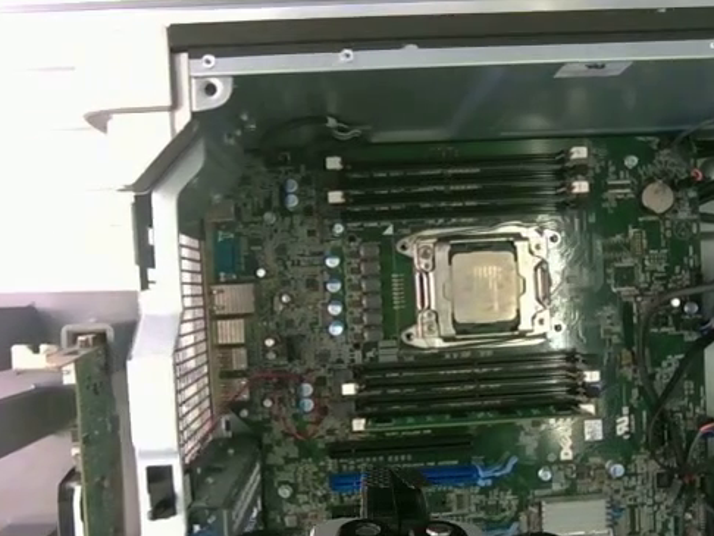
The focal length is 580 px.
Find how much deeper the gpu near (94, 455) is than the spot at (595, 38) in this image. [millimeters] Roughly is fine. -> 88 mm
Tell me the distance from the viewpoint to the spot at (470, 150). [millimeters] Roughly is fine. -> 360 mm
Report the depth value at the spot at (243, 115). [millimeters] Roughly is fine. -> 261 mm
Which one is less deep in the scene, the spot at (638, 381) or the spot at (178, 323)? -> the spot at (178, 323)
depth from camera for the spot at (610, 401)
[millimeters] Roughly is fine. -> 358 mm
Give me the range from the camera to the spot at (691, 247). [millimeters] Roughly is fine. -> 363 mm
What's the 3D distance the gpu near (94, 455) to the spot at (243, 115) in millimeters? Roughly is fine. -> 194 mm
